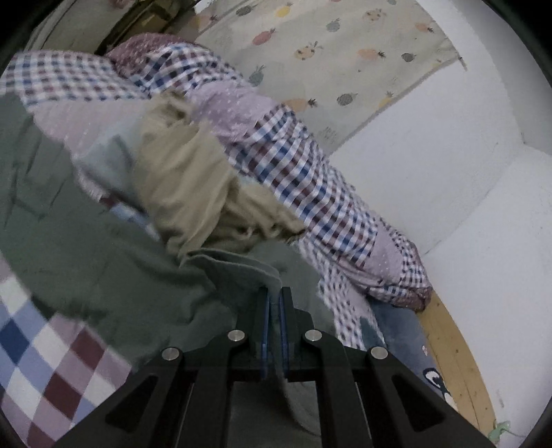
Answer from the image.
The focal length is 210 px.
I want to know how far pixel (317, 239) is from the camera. 74.8 centimetres, roughly.
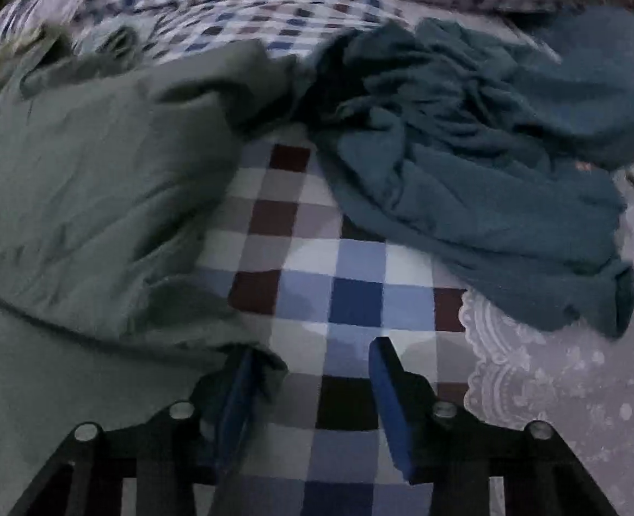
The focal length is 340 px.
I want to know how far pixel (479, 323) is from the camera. 14.5 centimetres, roughly.
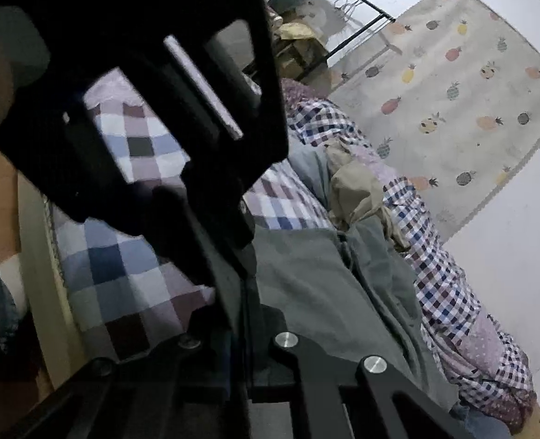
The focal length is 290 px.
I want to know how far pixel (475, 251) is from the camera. 120.3 centimetres, roughly.
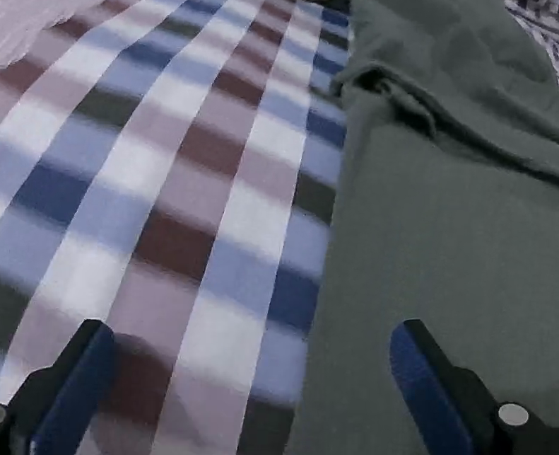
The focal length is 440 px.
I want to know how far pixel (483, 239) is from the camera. 20.0 centimetres, roughly.
